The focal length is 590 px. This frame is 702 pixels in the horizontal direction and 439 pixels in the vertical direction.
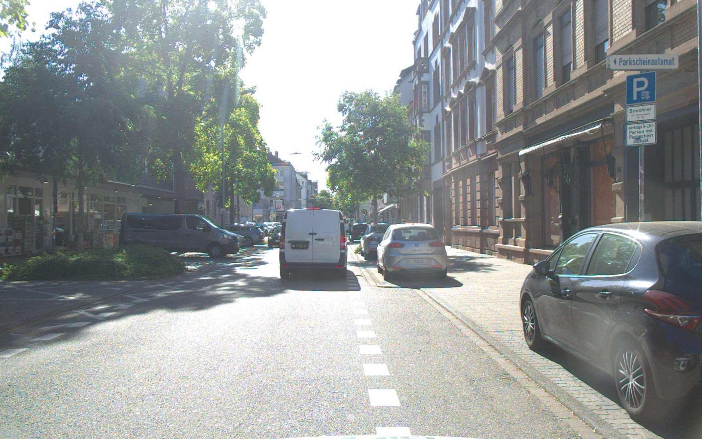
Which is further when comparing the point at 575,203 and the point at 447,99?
the point at 447,99

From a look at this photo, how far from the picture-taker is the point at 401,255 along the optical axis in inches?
614

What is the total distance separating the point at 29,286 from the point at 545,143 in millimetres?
14776

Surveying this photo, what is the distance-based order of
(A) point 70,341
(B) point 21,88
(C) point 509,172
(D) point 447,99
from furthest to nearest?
(D) point 447,99 > (C) point 509,172 > (B) point 21,88 > (A) point 70,341

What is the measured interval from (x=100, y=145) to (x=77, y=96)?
169 cm

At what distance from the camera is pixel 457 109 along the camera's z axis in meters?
31.7

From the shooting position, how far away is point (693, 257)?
4320 mm

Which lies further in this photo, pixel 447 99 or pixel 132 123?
pixel 447 99

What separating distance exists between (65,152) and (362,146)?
1603 centimetres

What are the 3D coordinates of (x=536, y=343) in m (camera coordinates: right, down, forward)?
(2.23, 1.41, 7.06)

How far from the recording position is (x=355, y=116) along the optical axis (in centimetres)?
3045

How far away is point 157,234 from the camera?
2719 cm

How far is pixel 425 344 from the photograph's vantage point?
744 centimetres

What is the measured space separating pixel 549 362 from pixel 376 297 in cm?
561

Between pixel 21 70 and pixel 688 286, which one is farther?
pixel 21 70

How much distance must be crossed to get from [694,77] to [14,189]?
29.7 m

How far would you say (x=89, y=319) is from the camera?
31.9 feet

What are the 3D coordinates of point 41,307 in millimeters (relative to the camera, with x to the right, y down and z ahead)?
(-5822, 1584, 11223)

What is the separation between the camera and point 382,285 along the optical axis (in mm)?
14825

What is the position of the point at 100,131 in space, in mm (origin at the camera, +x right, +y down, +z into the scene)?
(-7367, -2466, 17477)

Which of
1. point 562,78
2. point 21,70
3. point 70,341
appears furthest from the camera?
point 562,78

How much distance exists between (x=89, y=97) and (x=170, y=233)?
10.4 m

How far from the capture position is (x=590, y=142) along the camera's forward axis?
1648cm
